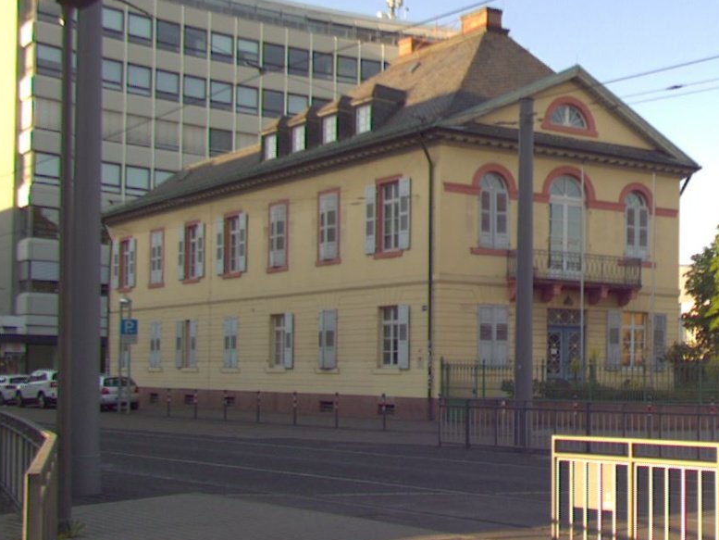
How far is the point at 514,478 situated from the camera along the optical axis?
12913mm

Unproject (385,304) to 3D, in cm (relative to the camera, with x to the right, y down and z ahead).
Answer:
(88, 109, 3110)

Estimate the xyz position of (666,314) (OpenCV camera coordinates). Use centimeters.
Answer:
(1088, 146, 3167)

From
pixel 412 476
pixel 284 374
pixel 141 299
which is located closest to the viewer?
pixel 412 476

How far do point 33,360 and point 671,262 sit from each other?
53762mm

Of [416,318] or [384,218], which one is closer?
[416,318]

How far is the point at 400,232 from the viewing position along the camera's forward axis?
30.6m

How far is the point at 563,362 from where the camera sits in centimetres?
3034

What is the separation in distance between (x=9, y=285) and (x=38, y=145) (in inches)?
332

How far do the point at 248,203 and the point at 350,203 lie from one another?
708 cm

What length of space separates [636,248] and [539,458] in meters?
17.5

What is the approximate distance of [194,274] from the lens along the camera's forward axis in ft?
140

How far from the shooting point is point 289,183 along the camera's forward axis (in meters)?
36.4

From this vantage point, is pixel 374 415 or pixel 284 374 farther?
pixel 284 374

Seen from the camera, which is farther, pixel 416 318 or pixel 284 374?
pixel 284 374

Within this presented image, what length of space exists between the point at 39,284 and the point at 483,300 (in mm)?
38887

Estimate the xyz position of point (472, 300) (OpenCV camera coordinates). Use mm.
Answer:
(3567, 919, 29265)

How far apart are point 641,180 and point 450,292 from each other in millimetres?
8491

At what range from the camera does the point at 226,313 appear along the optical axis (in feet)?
131

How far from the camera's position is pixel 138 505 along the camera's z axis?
10628 mm

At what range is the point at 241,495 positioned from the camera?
11800 millimetres

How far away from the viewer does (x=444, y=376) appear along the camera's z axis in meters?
28.7

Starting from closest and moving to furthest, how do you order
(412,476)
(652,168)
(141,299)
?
(412,476)
(652,168)
(141,299)
